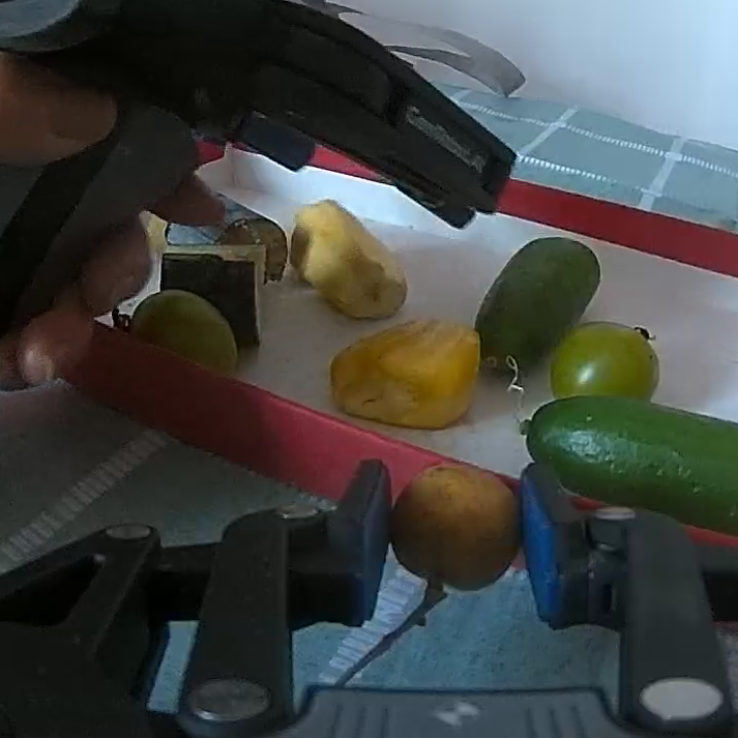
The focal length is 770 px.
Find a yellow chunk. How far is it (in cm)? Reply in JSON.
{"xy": [412, 375], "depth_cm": 22.9}
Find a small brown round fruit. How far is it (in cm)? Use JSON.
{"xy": [452, 514], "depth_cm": 12.4}
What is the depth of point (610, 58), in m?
0.762
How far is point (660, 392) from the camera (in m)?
0.269
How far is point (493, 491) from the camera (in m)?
0.128
